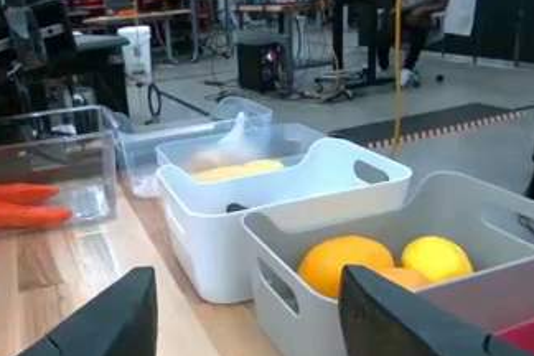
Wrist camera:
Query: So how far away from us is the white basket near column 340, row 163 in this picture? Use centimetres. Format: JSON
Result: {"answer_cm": 53.3}
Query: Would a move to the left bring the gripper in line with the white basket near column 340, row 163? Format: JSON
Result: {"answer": false}
